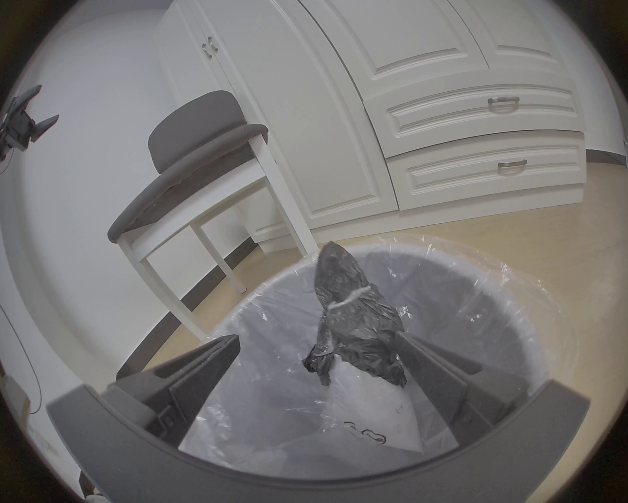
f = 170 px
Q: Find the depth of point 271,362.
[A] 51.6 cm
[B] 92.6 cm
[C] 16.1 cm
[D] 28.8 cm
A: [C] 16.1 cm
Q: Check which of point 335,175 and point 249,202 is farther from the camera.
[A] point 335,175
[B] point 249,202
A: [B] point 249,202
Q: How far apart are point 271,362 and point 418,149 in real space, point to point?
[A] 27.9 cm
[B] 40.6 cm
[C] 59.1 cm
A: [C] 59.1 cm
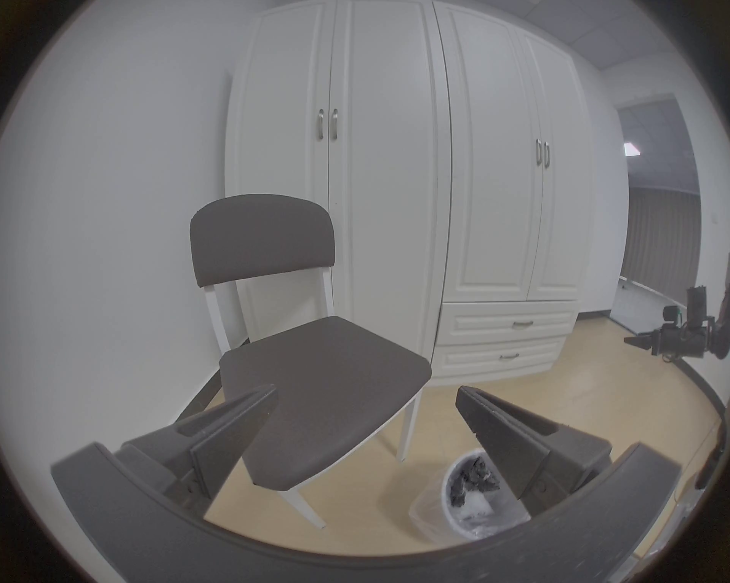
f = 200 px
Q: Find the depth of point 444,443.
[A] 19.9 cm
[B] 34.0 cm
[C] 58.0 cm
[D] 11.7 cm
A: [C] 58.0 cm
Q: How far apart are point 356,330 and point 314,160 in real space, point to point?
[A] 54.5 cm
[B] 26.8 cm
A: [A] 54.5 cm
